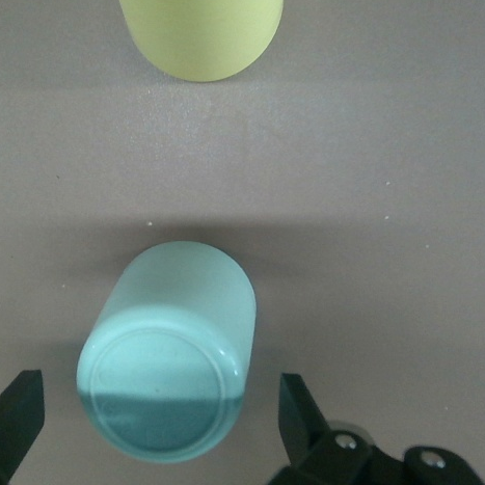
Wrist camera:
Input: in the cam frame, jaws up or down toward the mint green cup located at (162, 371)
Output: up
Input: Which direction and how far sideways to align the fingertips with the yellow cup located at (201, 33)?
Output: right 0.015 m
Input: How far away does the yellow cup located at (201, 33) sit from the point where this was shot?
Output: about 0.150 m
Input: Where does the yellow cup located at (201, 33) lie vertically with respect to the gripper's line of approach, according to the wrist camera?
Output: up 0.137 m
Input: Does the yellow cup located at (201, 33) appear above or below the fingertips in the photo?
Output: above
